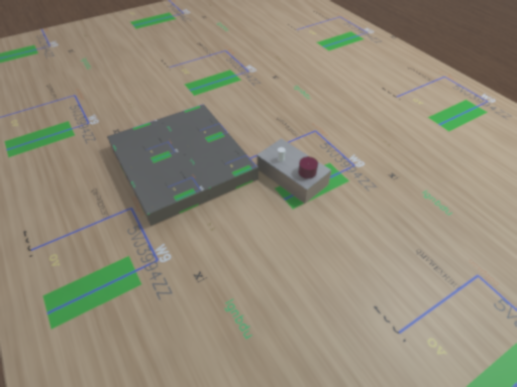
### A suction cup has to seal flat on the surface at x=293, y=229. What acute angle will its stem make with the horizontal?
90 deg

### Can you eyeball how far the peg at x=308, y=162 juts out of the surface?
14 millimetres

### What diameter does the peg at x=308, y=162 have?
21 millimetres

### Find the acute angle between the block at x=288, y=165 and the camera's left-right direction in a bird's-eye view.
46 deg

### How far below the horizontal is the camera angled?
49 deg

